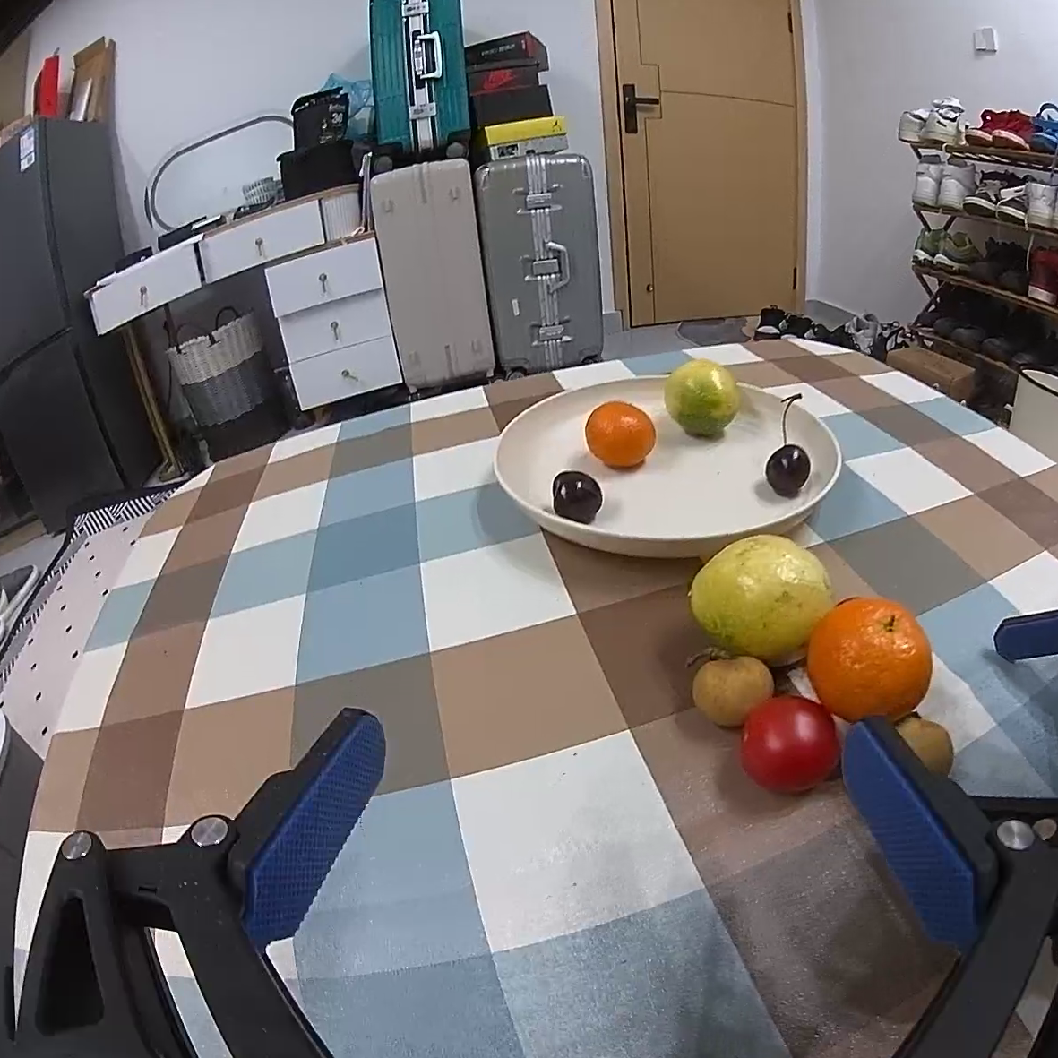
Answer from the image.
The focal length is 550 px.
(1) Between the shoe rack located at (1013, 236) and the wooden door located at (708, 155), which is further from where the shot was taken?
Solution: wooden door
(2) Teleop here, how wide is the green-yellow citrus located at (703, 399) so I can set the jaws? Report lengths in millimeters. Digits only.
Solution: 59
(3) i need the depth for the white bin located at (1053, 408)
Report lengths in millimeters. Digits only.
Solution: 1116
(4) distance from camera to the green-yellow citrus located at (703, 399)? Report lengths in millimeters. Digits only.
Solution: 402
